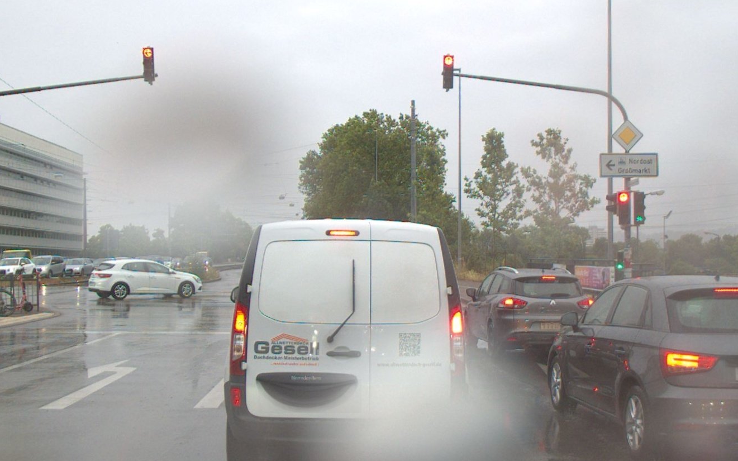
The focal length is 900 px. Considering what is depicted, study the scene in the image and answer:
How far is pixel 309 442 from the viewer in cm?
600

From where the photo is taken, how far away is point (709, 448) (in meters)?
6.64

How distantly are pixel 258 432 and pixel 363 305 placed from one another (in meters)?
1.08

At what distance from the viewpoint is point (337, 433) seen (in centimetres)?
604

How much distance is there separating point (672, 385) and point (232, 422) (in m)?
3.17

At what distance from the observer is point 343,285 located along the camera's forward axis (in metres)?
6.14

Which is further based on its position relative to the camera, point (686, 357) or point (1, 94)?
point (1, 94)

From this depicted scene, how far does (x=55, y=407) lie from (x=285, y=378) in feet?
13.8

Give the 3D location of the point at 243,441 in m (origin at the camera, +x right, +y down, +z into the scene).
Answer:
(-0.85, 1.36, 6.06)

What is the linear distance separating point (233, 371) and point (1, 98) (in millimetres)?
19581

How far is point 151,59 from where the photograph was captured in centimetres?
2310

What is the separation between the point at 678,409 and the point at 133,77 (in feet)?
63.4

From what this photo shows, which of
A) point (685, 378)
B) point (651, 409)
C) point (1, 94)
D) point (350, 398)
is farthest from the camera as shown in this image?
point (1, 94)

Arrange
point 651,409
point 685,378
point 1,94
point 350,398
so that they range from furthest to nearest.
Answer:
point 1,94 → point 651,409 → point 685,378 → point 350,398

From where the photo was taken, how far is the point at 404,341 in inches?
242

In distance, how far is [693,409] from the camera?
6.43 meters

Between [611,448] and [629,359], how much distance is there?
113 cm

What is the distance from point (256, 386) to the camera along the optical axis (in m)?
6.12

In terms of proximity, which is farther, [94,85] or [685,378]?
[94,85]

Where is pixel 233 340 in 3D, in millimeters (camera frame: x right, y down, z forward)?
(-921, 712, 6118)

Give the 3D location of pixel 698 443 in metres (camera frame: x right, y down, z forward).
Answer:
(2.39, 1.48, 6.50)

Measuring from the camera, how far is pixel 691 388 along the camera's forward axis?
6.55m

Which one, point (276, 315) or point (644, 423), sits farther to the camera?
point (644, 423)
